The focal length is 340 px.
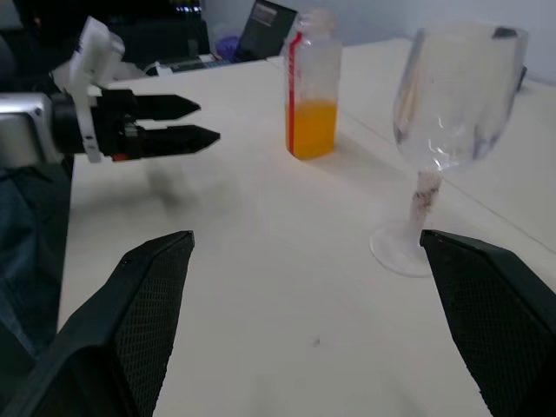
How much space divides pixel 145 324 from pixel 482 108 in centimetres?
21.8

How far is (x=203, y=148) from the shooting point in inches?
13.64

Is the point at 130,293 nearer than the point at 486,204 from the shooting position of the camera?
Yes

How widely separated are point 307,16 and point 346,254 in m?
0.25

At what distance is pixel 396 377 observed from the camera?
0.690ft

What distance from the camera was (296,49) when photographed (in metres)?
0.36

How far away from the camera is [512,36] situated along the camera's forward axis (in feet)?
0.62

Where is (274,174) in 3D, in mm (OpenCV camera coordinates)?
(1, -43, 399)

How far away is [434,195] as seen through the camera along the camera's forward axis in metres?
0.26

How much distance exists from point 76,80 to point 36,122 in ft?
0.17

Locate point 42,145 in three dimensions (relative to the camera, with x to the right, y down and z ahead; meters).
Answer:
(-0.212, -0.060, 0.309)

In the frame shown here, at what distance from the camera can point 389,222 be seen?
32.5 cm

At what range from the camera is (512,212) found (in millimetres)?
331

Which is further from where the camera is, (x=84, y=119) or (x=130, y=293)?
(x=84, y=119)

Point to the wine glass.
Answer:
(451,104)

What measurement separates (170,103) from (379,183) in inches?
9.63

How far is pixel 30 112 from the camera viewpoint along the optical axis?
294mm

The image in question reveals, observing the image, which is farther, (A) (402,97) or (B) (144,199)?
(B) (144,199)
